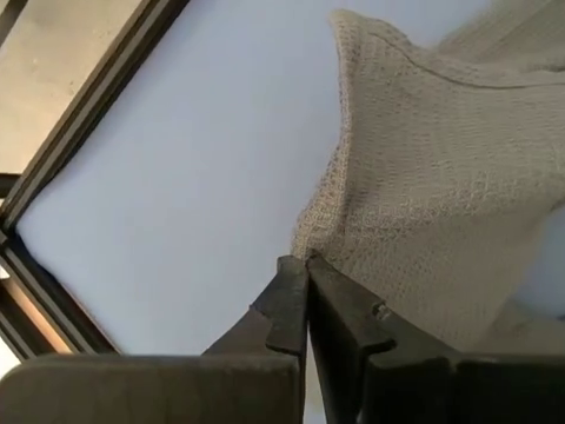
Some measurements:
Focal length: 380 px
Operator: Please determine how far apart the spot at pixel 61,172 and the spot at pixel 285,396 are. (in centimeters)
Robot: 34.5
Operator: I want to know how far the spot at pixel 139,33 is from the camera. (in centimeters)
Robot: 28.4
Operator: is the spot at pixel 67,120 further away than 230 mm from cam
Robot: yes
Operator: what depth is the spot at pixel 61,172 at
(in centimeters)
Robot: 31.9
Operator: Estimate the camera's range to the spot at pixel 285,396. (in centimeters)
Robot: 3.6
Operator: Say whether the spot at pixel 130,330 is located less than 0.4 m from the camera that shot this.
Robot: yes
